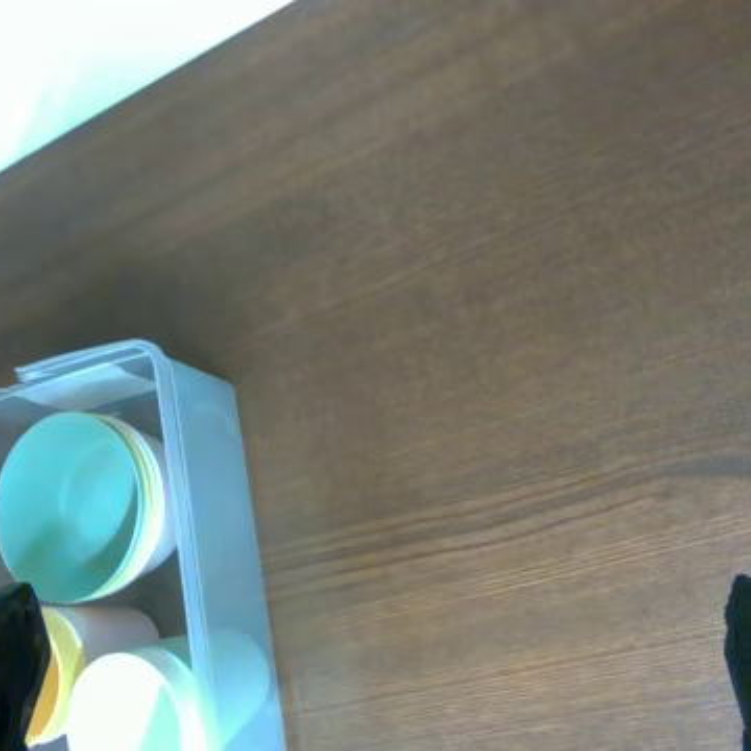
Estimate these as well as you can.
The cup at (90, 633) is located 0.359 metres from the end effector's fingertips.
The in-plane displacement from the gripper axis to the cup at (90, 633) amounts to 0.164 metres left and 0.230 metres down.
